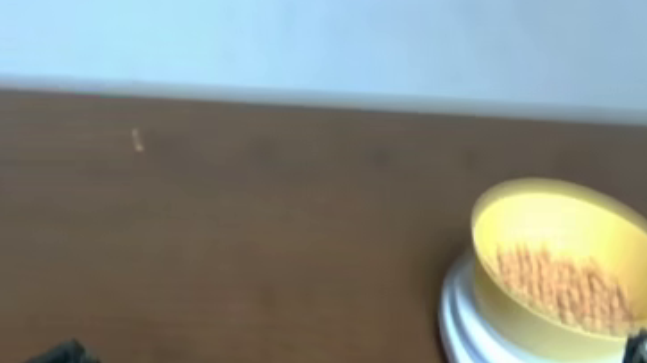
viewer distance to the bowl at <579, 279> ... 0.340 meters.
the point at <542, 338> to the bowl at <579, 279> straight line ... 0.069 meters.
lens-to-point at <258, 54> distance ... 0.577 meters.
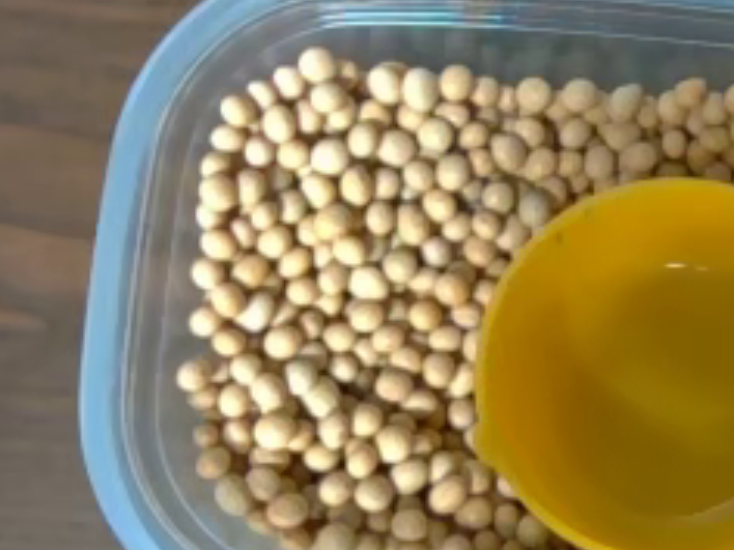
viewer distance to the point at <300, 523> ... 0.182 meters.
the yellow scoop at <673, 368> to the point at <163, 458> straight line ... 0.089 meters.
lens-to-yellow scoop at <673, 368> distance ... 0.172 meters.
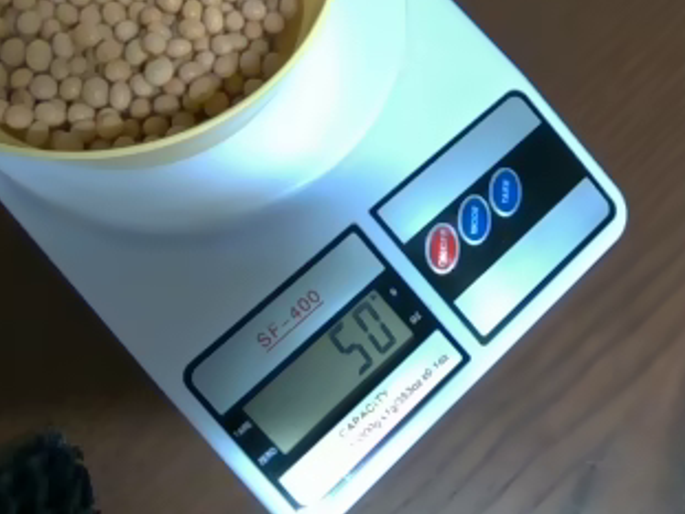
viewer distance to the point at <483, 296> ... 0.226 meters.
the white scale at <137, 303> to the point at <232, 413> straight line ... 0.041 meters.
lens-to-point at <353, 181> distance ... 0.225 meters.
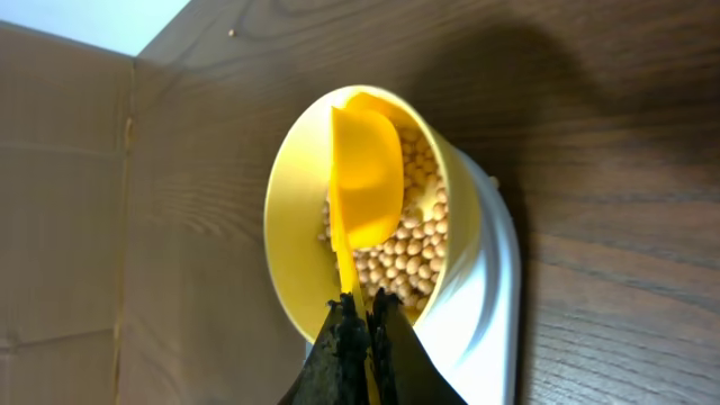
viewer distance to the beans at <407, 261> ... 0.181 meters.
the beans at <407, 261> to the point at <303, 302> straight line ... 0.064 meters.
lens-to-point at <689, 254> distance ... 0.139 meters.
